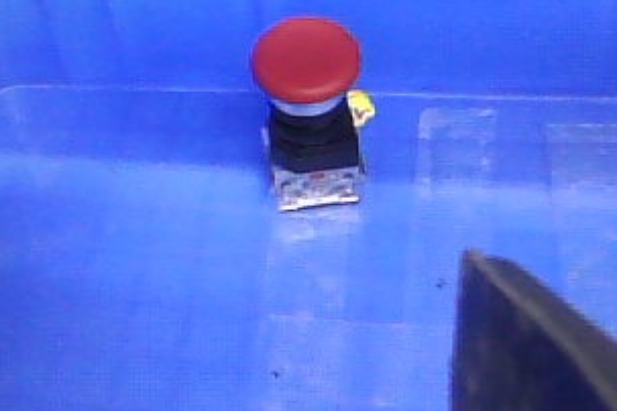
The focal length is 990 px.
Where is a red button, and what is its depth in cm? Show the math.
Position in the image: (308, 55)
Edge pixels: (251, 60), (359, 60)
Apparent span = 359 - 251 = 108 px
Actual span ~ 3.7 cm
Distance = focal length * actual span / apparent span = 990 * 3.7 / 108 = 33.9 cm
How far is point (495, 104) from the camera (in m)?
0.405
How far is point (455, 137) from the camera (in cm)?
39.8
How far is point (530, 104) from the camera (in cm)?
40.3
